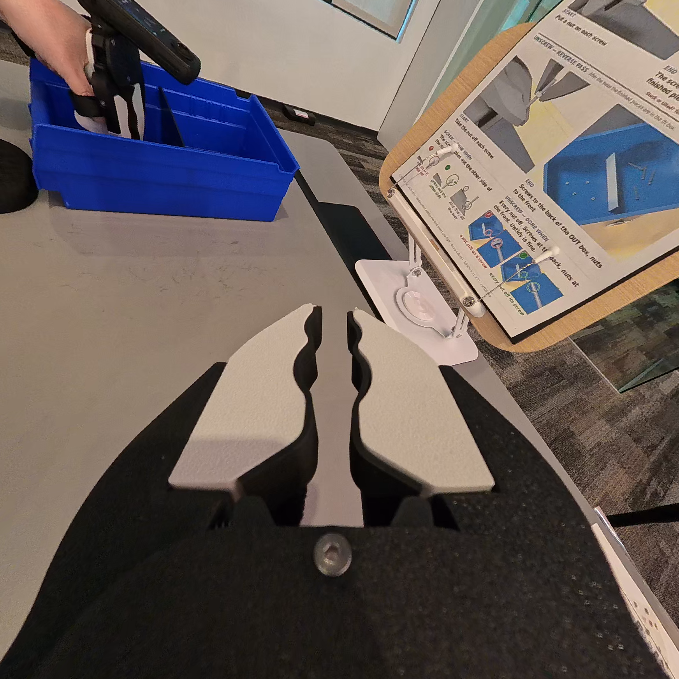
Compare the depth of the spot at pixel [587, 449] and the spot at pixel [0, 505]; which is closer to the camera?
the spot at pixel [0, 505]
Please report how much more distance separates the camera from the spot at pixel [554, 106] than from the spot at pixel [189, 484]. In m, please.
about 0.264 m
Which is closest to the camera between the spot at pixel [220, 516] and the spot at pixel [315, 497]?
the spot at pixel [220, 516]
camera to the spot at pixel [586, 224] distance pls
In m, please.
about 0.300 m
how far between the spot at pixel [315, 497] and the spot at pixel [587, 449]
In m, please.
about 1.993 m
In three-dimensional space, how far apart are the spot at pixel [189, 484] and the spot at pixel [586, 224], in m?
about 0.381 m
